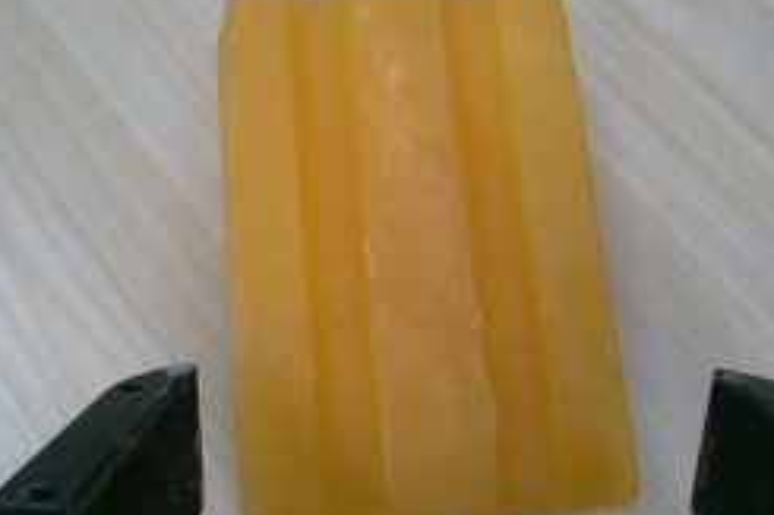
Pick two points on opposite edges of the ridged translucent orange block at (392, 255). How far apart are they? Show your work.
Real size ≈ 6.7 cm
Endpoints: (229, 266), (598, 242)
Size in pixels = √((598 - 229)² + (266 - 242)²) = 370 px
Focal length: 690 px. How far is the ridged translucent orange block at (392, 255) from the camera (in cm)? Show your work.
Distance = focal length · real size / size in pixels = 690 · 6.7 / 370 = 12.5 cm
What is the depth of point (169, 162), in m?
0.160
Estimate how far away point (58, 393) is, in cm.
15.1
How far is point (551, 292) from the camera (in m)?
0.124
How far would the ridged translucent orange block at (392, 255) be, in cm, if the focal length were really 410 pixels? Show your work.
Distance = focal length · real size / size in pixels = 410 · 6.7 / 370 = 7.4 cm
